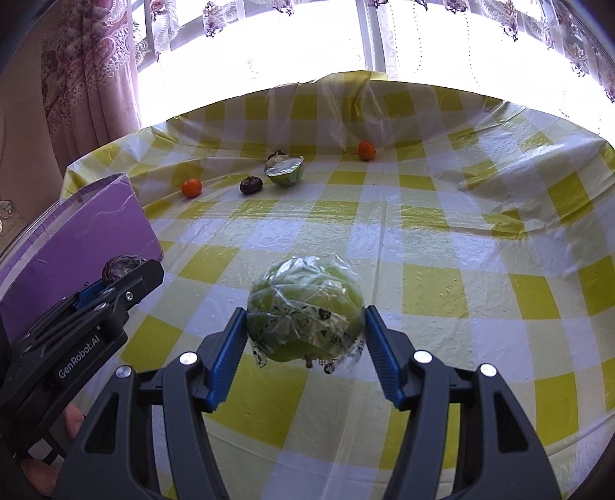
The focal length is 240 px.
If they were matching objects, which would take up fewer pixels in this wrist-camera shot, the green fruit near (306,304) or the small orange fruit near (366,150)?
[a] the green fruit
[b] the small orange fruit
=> b
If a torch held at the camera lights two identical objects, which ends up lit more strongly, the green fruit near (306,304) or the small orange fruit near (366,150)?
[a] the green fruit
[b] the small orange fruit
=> a
